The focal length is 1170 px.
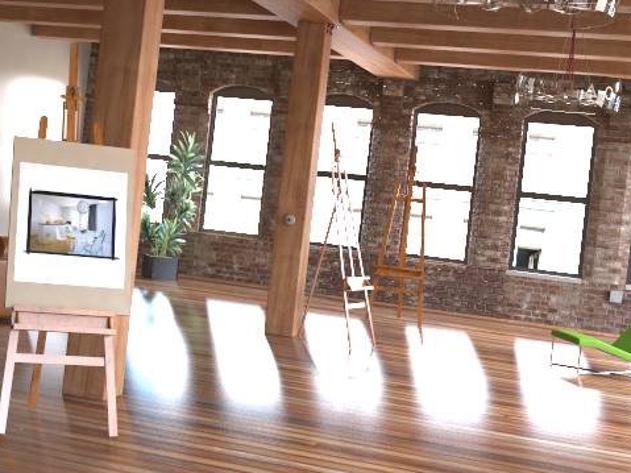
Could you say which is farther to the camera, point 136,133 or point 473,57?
point 473,57

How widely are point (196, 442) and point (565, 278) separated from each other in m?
9.95

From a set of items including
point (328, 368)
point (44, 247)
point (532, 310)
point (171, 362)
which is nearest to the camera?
point (44, 247)

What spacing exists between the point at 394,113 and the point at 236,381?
8158 mm

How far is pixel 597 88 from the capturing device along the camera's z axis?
9076 millimetres

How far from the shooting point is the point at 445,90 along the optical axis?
52.1 ft

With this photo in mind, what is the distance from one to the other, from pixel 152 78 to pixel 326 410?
2475mm

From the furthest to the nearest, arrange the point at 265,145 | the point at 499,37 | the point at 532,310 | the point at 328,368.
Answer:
the point at 265,145
the point at 532,310
the point at 499,37
the point at 328,368

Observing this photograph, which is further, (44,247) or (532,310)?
(532,310)

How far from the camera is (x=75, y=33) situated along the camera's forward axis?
15.2 m

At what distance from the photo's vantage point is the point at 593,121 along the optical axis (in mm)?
15611

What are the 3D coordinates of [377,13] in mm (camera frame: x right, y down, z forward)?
(590, -2136, 11221)

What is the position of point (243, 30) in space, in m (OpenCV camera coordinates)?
(-0.82, -2.32, 13.08)

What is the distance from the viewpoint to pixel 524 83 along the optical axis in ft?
30.4

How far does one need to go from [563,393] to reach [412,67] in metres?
6.56

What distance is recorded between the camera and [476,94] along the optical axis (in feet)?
51.8

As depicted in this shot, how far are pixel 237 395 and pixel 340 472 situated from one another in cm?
193

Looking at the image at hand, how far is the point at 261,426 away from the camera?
7.07 m

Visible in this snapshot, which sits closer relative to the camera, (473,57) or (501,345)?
(501,345)

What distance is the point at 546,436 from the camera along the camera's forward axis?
25.9ft

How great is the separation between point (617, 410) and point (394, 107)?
7.37m

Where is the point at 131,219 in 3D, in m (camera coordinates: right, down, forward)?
(-1.04, -0.10, 6.51)

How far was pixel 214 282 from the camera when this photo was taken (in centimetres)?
1660
